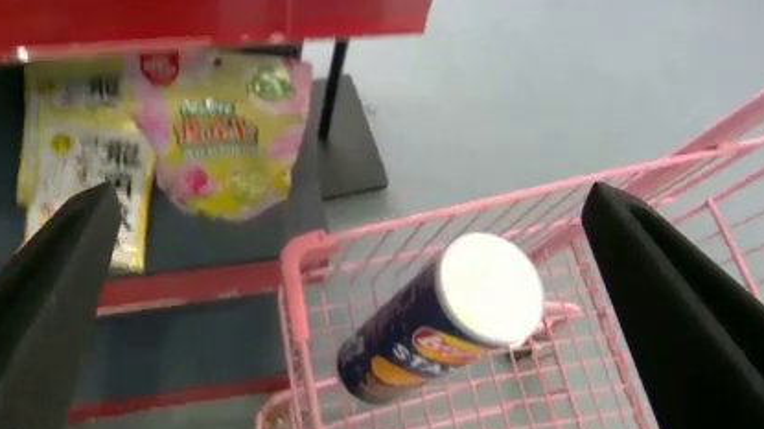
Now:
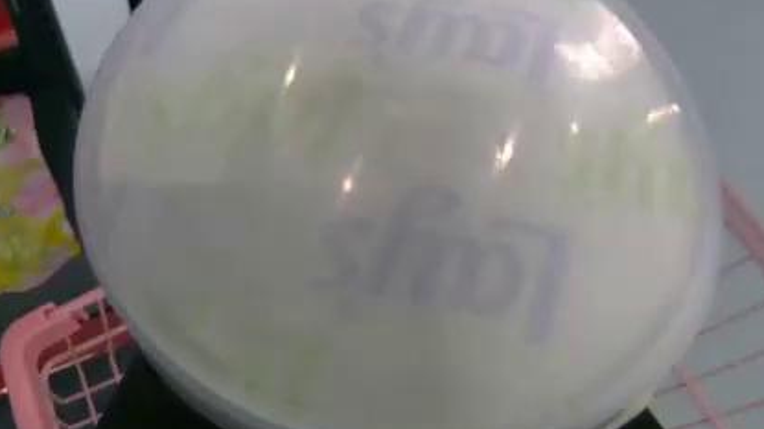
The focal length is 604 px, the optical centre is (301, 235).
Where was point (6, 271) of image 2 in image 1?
[234, 200]
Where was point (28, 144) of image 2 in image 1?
[301, 102]
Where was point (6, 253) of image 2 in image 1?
[242, 185]
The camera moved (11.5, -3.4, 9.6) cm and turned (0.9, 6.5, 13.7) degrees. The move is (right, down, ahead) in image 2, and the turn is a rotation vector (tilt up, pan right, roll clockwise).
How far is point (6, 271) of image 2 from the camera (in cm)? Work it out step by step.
Match in image 1: (234, 200)
Lens distortion: small
Without the rotation = (234, 200) rotated by (-0.9, -6.5, -13.7) degrees = (159, 234)
Parallax in x = 159 - 6 = 153 px
Pixels from centre = 159 - 301 = -142 px
Depth = (focal length * move right - pixels from centre * move ahead) / parallax = (604 * 11.5 - (-142) * 9.6) / 153 = (6946 - (-1363.2)) / 153 = 8309.2 / 153 = 54.3 cm
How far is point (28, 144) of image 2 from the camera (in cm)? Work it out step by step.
Match in image 1: (301, 102)
Lens distortion: small
Without the rotation = (301, 102) rotated by (-0.9, -6.5, -13.7) degrees = (202, 123)
Parallax in x = 202 - 28 = 174 px
Pixels from centre = 202 - 301 = -99 px
Depth = (focal length * move right - pixels from centre * move ahead) / parallax = (604 * 11.5 - (-99) * 9.6) / 174 = (6946 - (-950.4)) / 174 = 7896.4 / 174 = 45.4 cm
